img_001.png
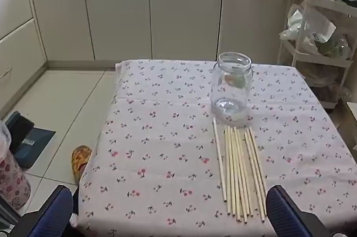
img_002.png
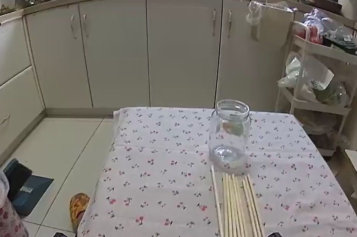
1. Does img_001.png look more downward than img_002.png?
yes
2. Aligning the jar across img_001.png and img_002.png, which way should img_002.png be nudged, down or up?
up
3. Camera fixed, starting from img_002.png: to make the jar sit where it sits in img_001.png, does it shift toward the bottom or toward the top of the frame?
toward the top
